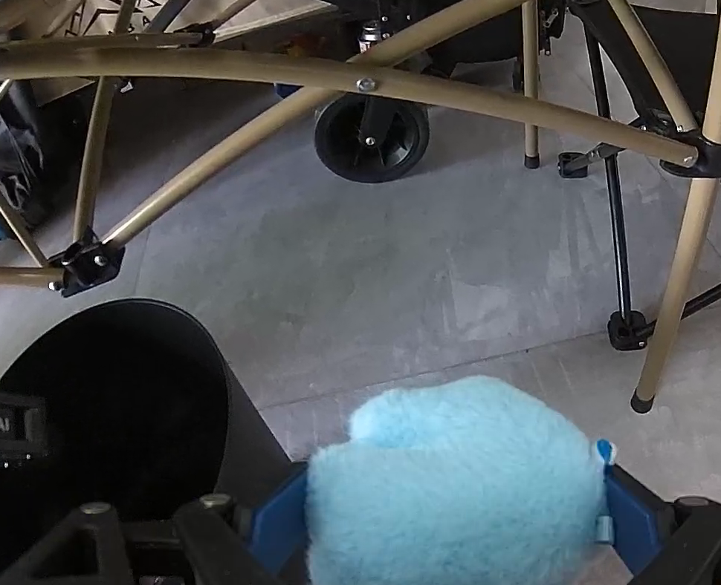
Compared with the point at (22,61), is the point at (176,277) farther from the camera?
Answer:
yes
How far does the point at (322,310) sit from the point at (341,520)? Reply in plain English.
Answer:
The estimated distance from the point at (322,310) to the point at (341,520) is 57.2 centimetres.
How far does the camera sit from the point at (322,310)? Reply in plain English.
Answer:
The range from the camera to the point at (322,310) is 67.7 centimetres.
